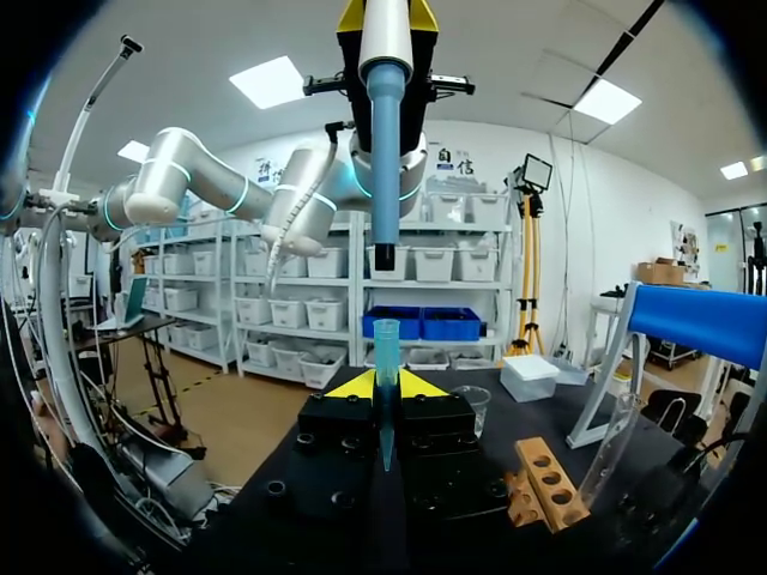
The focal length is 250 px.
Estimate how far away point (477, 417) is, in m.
0.337
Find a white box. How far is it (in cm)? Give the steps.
Pixel: (326, 314)
Edges: (326, 298), (326, 330)
Span in pixels = 330 - 298 = 32 px
Real span ≈ 24.8 cm
Depth = focal length * real span / span in pixels = 250 * 24.8 / 32 = 193.8 cm
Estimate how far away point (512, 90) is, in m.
1.563
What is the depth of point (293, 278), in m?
1.936
